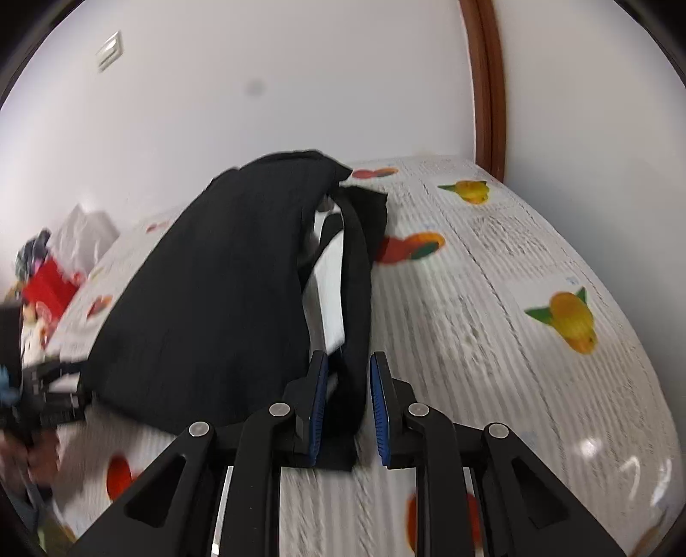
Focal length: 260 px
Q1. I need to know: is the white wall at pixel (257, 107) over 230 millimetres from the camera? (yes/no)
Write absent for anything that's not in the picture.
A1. Yes

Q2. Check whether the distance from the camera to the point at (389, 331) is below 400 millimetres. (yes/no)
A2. Yes

